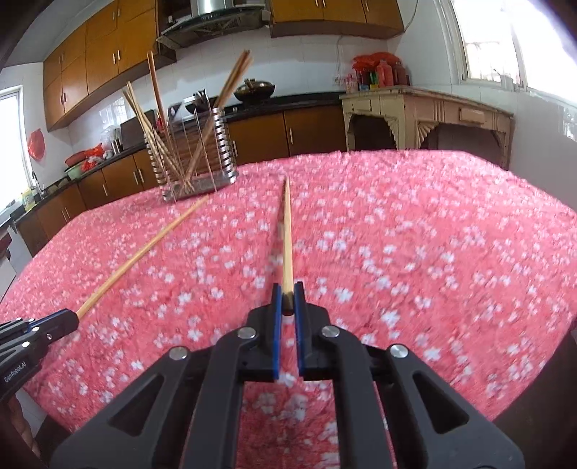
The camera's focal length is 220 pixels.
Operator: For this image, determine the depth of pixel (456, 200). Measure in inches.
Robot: 8.6 in.
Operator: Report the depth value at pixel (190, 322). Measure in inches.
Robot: 5.1 in.
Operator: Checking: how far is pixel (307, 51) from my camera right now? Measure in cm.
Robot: 142.2 cm.
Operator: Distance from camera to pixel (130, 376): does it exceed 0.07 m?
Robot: Yep.
